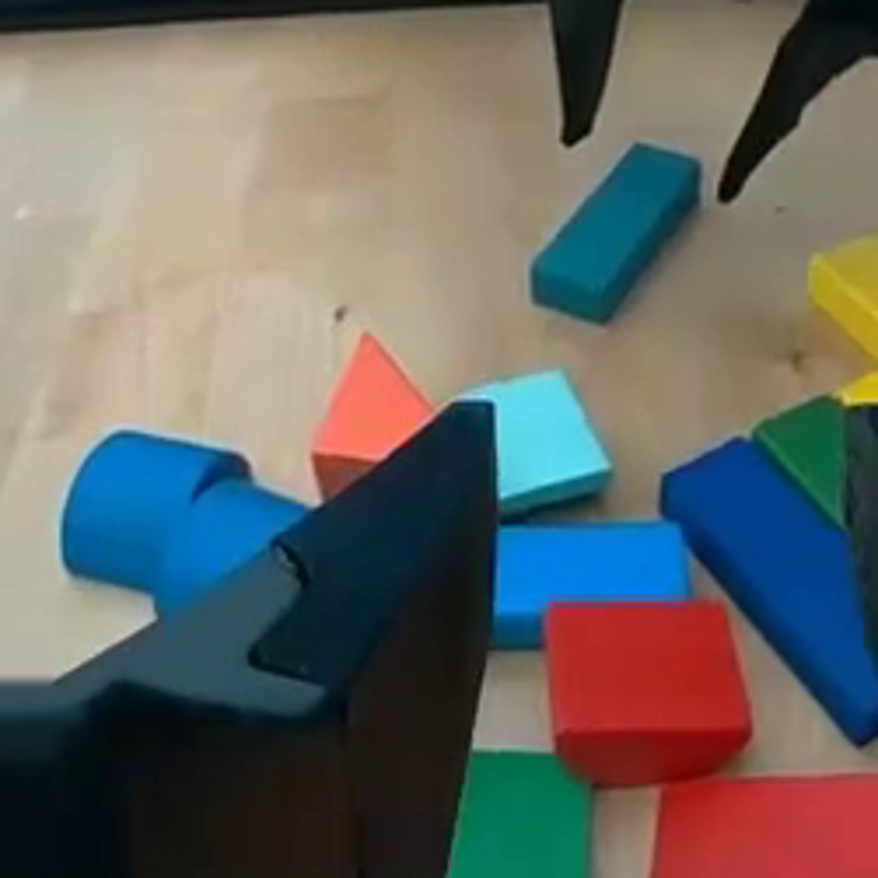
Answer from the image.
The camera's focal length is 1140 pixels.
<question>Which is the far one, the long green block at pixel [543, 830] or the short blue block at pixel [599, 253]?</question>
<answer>The short blue block, by depth.</answer>
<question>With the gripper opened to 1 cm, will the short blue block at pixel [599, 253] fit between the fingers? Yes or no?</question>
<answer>no</answer>
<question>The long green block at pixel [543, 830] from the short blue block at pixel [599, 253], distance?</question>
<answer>I'd say 16.3 cm.</answer>
